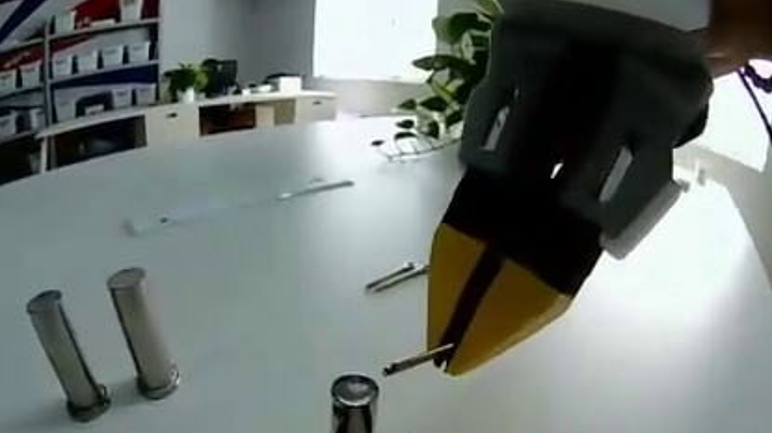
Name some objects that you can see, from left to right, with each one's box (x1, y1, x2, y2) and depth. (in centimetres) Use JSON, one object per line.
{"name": "silver metal cylinder", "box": [26, 290, 110, 422], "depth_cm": 15.5}
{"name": "white storage bin", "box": [50, 54, 73, 78], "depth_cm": 331.8}
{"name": "silver metal cylinder", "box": [108, 268, 180, 400], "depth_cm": 17.4}
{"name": "white storage bin", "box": [128, 41, 151, 65], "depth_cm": 392.1}
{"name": "green potted plant", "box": [164, 63, 206, 102], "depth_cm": 284.3}

